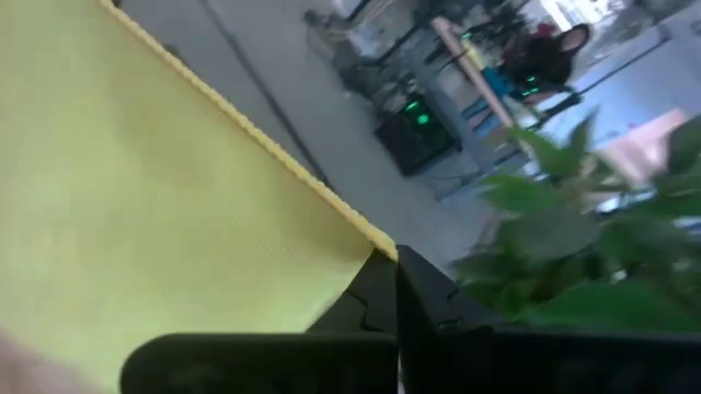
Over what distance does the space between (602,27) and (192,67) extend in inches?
113.13

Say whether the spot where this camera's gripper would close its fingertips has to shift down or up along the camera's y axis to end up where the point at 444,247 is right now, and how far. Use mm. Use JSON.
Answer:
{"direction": "down", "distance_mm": 345}

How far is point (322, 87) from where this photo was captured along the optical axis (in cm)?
263.1

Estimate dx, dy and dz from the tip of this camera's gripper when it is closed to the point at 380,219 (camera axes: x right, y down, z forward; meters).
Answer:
(0.173, 0.109, 2.178)

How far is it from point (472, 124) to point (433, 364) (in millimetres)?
2938

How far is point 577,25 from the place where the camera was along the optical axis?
2.583m

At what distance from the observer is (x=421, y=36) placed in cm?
296.6

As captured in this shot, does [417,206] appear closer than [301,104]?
No

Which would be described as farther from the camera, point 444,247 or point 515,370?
point 444,247

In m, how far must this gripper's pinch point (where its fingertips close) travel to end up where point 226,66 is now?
2.167

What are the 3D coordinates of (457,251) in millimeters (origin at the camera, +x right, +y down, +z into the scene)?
(833, 408, 2813)

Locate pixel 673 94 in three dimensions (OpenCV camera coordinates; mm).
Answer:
(2327, -762, 2553)

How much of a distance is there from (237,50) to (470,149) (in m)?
1.821

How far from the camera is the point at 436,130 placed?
2.701 metres

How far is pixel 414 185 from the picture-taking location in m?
2.864

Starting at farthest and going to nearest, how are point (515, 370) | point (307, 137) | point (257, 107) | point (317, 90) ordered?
1. point (317, 90)
2. point (307, 137)
3. point (257, 107)
4. point (515, 370)

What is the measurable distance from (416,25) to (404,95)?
23.27 inches

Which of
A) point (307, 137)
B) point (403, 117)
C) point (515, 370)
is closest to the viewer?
point (515, 370)

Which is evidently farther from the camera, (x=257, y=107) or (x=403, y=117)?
(x=403, y=117)

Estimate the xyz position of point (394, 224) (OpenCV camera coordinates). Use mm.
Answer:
(285, 168, 2371)

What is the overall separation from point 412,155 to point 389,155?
0.180 m

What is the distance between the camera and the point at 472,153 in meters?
2.783

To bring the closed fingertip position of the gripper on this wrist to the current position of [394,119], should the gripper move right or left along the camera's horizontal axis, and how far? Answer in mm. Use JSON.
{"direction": "right", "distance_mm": 325}

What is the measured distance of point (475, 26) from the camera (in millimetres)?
2791

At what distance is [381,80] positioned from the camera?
10.233 ft

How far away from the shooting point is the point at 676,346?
0.035 m

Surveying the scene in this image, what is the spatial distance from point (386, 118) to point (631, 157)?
6.085 feet
